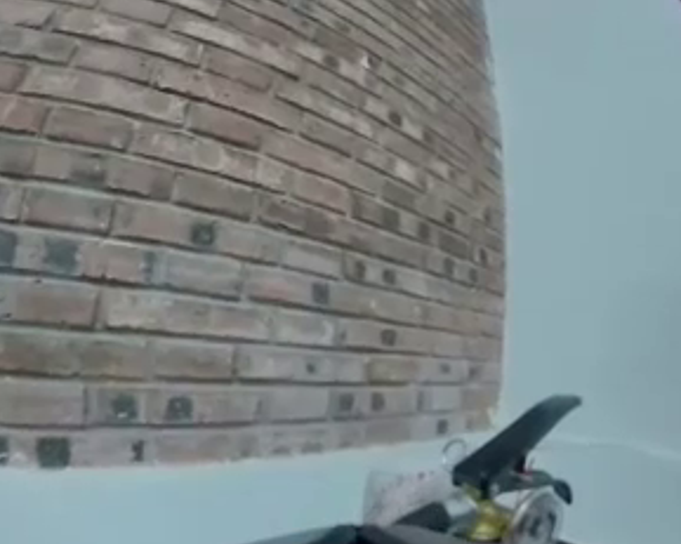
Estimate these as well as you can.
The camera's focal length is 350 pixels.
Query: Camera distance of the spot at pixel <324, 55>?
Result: 25.1 inches, roughly.
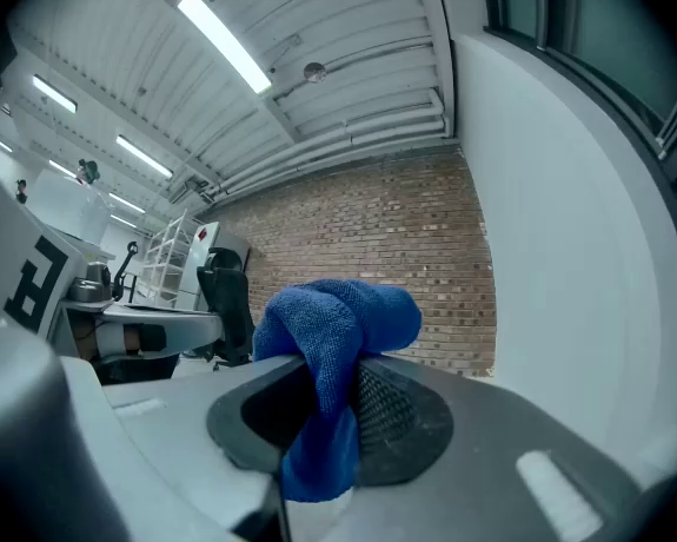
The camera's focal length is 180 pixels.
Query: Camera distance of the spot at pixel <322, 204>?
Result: 71.0 inches, roughly.
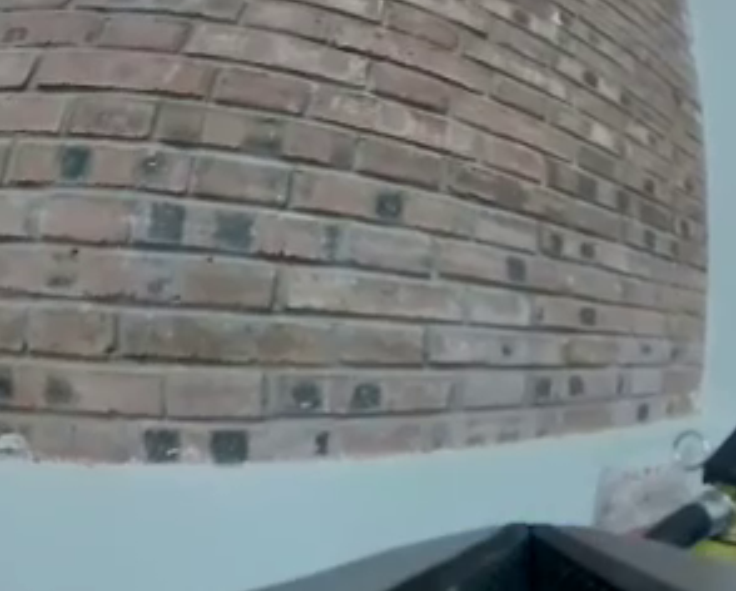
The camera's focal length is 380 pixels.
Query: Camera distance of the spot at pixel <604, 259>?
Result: 21.4 inches, roughly.
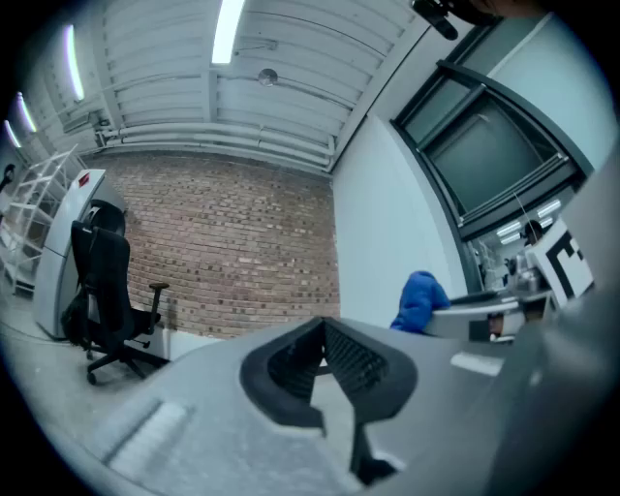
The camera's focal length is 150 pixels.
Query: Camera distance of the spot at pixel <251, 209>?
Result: 56.0 inches, roughly.
